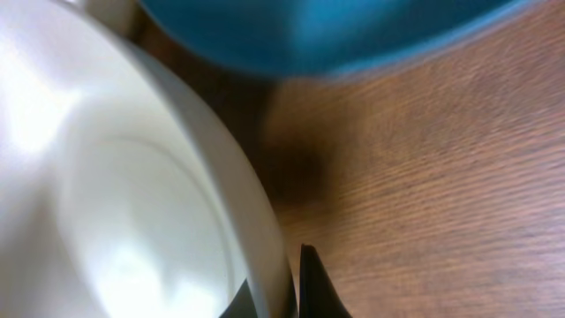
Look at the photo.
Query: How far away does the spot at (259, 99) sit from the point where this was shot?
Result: ~16 centimetres
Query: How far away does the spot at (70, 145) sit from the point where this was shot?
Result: ~16 centimetres
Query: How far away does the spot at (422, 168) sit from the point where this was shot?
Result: ~12 centimetres
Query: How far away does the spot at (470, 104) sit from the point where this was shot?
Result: ~11 centimetres
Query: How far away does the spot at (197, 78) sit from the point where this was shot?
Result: ~17 centimetres
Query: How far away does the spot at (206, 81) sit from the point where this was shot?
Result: ~17 centimetres
